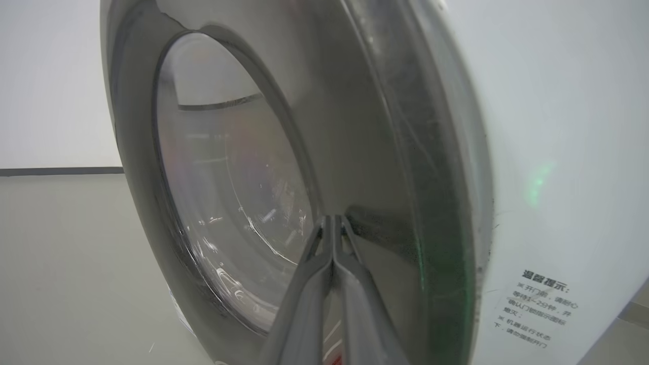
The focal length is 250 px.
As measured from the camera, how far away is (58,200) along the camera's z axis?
3.367 ft

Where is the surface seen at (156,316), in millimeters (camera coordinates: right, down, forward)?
(-428, 345, 625)

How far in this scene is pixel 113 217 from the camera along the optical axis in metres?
0.971

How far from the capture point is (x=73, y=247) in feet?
2.643

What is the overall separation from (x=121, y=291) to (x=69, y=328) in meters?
0.135

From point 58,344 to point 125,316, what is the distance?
0.140 metres

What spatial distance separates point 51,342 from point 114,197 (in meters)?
0.701

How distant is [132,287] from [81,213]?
0.541 metres

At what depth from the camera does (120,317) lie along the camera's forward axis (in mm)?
611

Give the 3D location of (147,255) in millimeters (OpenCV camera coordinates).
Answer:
(-577, 240, 805)

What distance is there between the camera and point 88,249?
2.621 feet

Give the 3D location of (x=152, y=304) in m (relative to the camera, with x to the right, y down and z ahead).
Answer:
(-0.457, 0.328, 0.653)

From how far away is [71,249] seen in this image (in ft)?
2.615

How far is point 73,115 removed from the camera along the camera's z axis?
1.003 meters

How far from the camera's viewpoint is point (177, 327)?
0.601m

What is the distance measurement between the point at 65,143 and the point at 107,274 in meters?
0.726

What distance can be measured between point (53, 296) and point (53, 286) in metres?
0.043

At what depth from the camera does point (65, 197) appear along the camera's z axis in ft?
3.450
